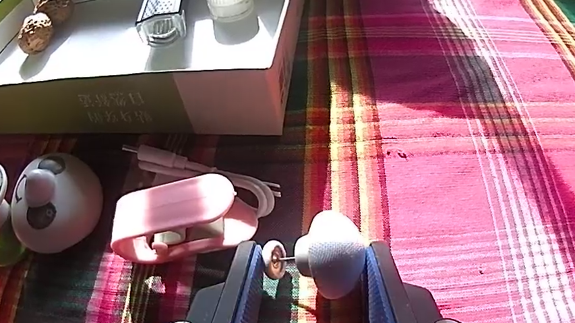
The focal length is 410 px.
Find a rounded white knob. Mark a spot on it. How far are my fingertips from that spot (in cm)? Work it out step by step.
Where the fingertips would meet: pixel (311, 263), depth ≈ 12.9 cm
Rounded white knob: pixel (332, 254), depth ≈ 10.9 cm
Ahead = object depth - fingertip depth = 10.9 - 12.9 = -2.0 cm
Right of the fingertips ≈ 0.6 cm
Down from the fingertips ≈ -0.9 cm
Straight-line distance = √(ahead² + right² + down²) = √((-2.0)² + 0.6² + (-0.9)²) = 2.3 cm
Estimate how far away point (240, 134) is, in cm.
16.6
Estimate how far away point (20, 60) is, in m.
0.231
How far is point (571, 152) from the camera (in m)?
0.150
